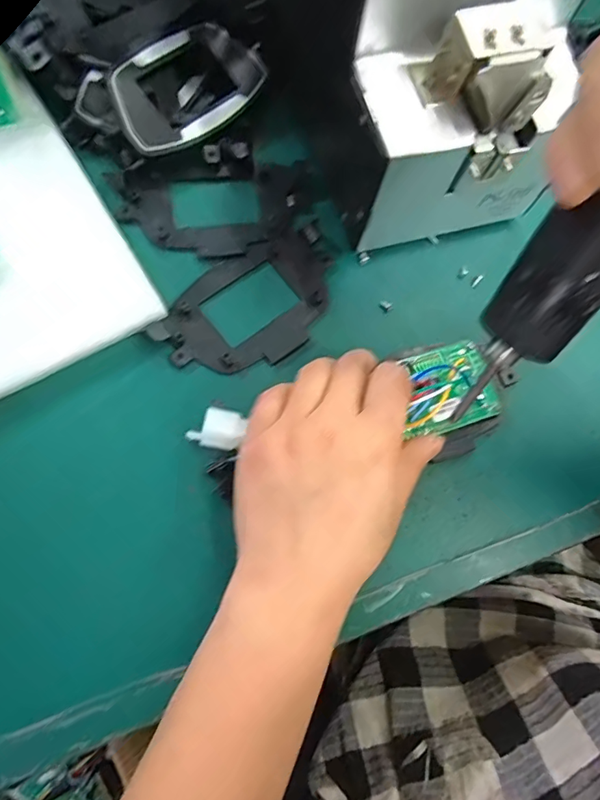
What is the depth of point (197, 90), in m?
0.288
